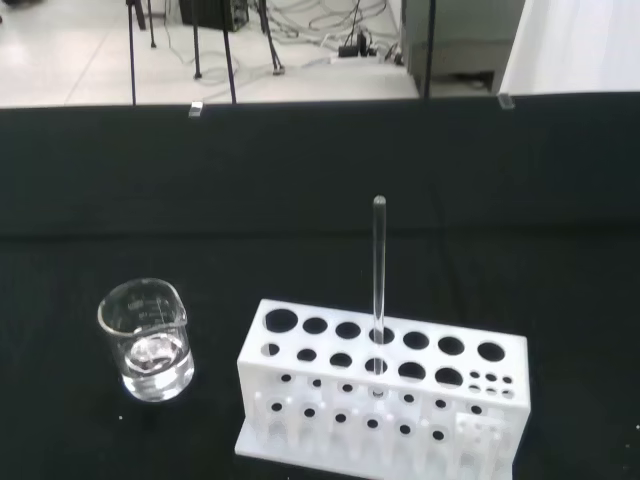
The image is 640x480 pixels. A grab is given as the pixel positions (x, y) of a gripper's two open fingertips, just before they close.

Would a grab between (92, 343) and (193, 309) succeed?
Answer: Yes

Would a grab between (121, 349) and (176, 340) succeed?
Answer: No

